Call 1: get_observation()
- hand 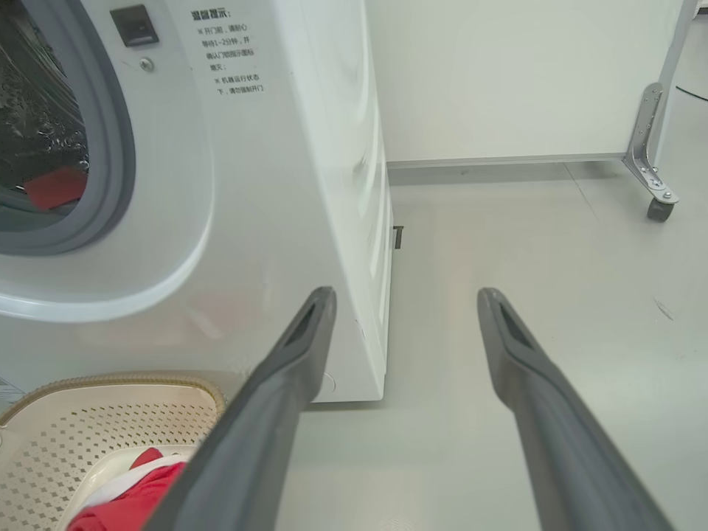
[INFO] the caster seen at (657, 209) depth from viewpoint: 26.4 in
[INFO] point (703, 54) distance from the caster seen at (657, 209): 55.9 in
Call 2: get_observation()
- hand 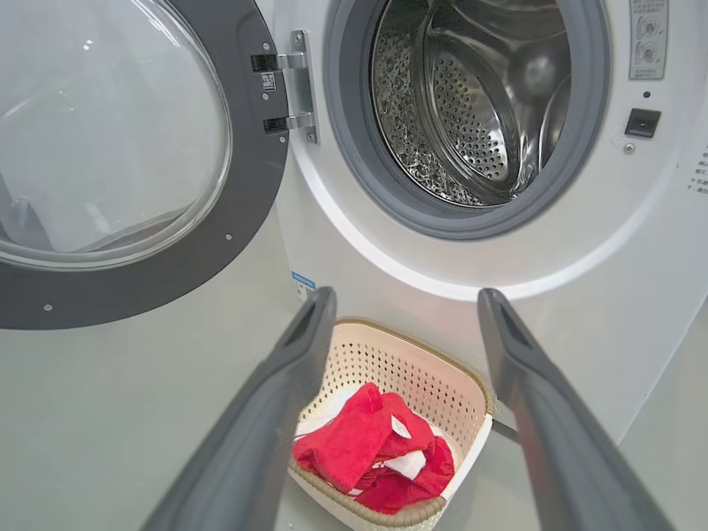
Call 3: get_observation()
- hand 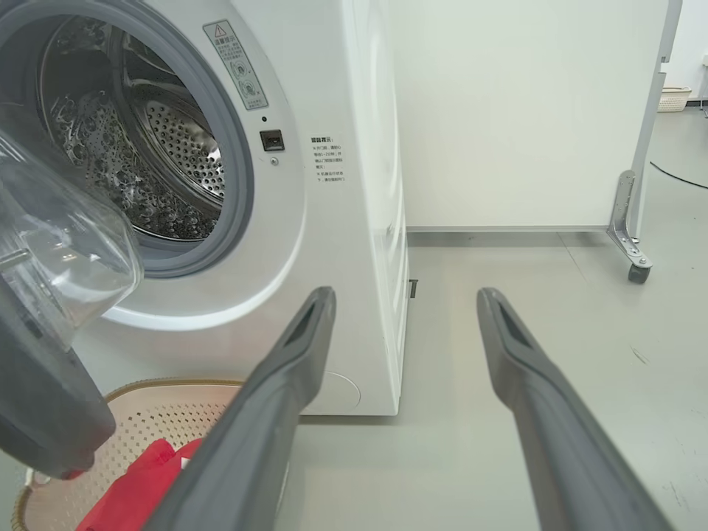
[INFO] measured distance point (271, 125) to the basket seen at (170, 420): 18.7 in
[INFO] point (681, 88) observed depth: 89.1 in
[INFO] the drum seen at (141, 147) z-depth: 29.6 in
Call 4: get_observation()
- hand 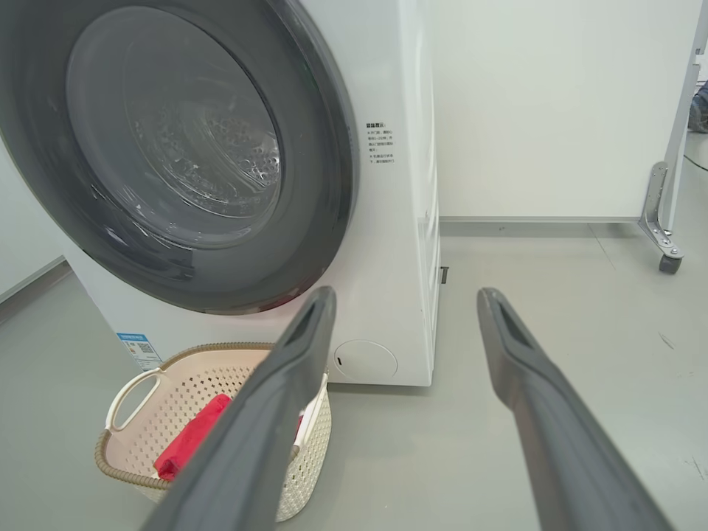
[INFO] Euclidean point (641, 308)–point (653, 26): 23.4 in
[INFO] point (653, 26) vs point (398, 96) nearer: point (398, 96)
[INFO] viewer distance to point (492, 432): 21.6 in
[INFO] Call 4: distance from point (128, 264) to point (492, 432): 23.4 in
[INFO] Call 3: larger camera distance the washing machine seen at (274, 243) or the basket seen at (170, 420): the basket
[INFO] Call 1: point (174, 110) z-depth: 9.8 in
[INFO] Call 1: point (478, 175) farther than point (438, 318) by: 12.7 in
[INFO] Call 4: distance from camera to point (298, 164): 15.8 in
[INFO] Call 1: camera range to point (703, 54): 54.4 in
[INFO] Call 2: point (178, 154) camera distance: 15.3 in
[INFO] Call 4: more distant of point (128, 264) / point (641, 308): point (641, 308)
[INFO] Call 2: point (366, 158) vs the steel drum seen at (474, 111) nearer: point (366, 158)
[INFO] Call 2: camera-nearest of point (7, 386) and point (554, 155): point (554, 155)
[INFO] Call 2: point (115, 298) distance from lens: 16.8 in
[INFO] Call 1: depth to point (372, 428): 18.7 in
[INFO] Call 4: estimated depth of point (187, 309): 24.3 in
